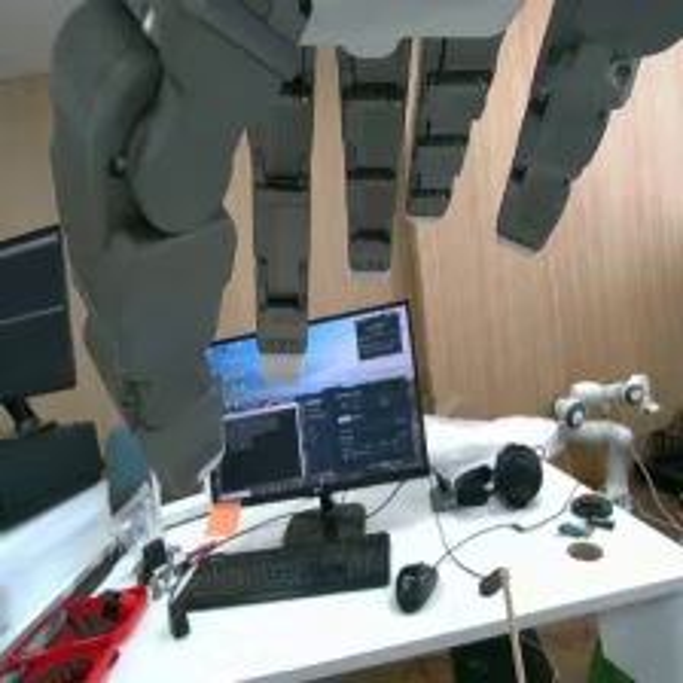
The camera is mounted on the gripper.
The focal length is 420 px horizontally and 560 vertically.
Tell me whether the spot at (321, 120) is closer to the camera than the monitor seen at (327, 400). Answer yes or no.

No.

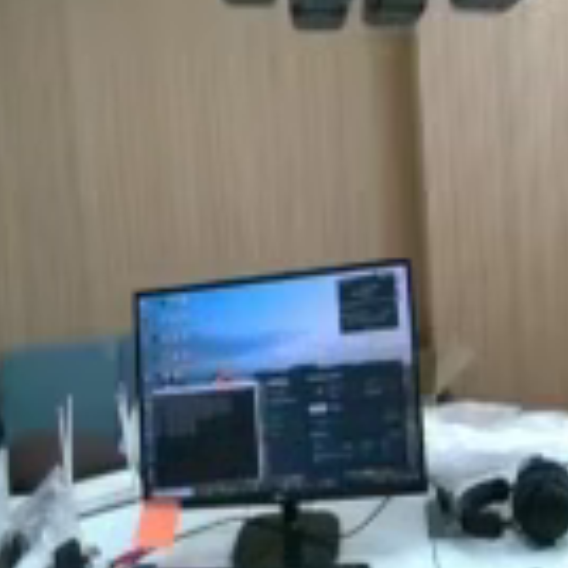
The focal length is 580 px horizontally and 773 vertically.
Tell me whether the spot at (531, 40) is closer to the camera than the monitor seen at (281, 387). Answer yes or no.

No.

